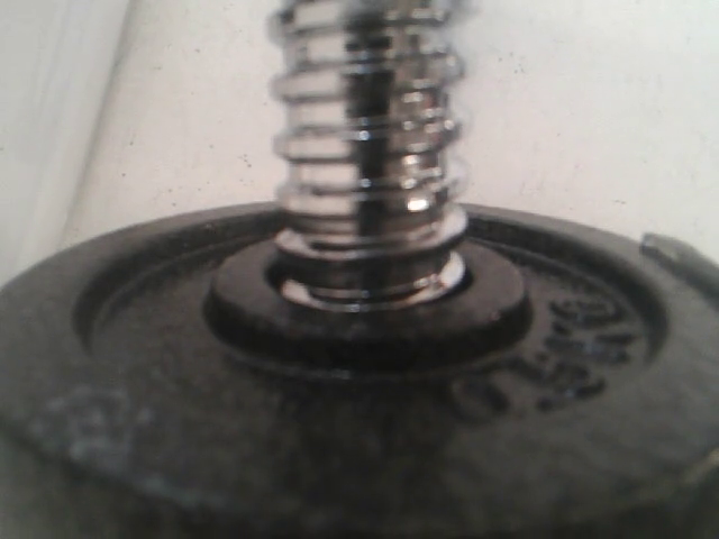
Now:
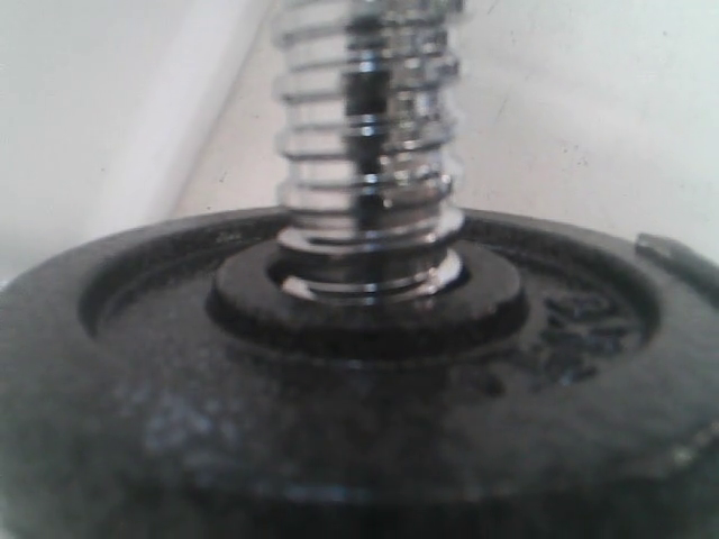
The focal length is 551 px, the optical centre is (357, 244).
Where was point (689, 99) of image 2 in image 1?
out of view
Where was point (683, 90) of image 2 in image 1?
out of view
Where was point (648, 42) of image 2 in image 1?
out of view
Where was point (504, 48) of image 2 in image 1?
out of view
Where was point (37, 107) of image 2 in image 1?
out of view
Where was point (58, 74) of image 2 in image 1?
out of view
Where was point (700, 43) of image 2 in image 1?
out of view
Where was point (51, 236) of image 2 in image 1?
out of view
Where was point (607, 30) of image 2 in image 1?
out of view
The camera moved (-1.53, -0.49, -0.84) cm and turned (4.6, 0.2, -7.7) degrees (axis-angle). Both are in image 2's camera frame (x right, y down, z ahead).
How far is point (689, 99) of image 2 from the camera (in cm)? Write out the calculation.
Same point in image 1: out of view, so can't triangulate
Estimated depth ≈ 16.7 cm
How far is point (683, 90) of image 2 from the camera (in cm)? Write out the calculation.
Same point in image 1: out of view, so can't triangulate
Estimated depth ≈ 16.7 cm
